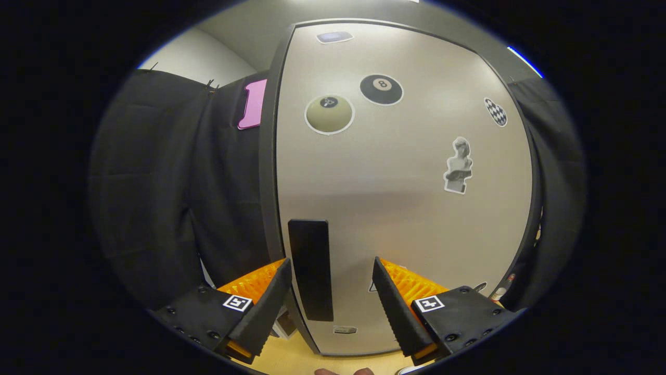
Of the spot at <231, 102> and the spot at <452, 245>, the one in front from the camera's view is the spot at <452, 245>.
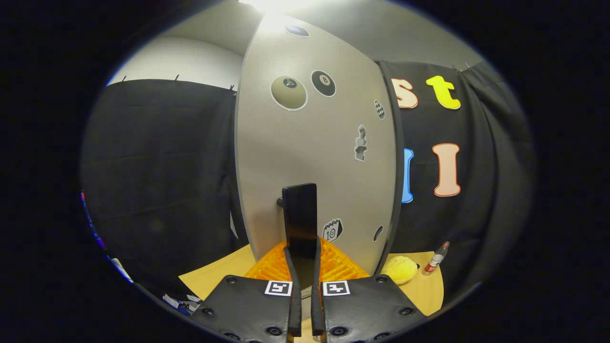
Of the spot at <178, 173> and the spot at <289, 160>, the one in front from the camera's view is the spot at <289, 160>.
